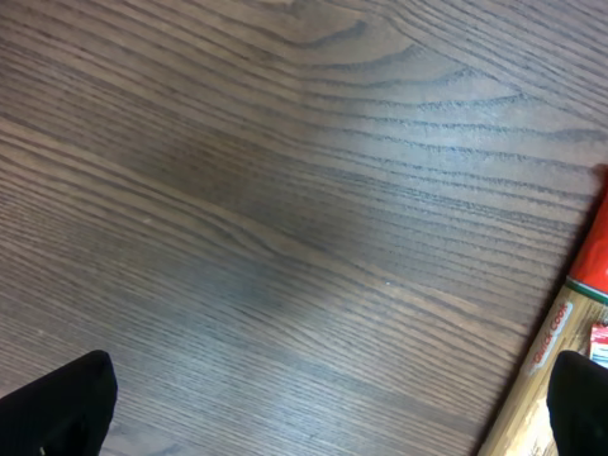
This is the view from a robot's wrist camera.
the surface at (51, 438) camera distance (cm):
7.8
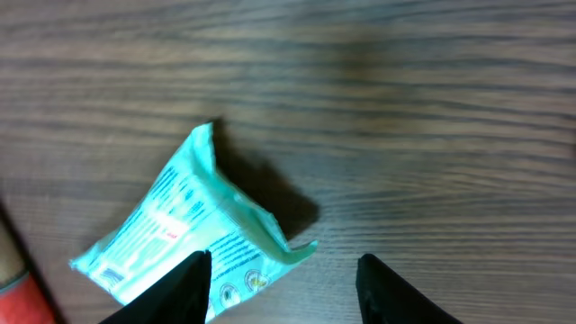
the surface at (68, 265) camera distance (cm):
18.7
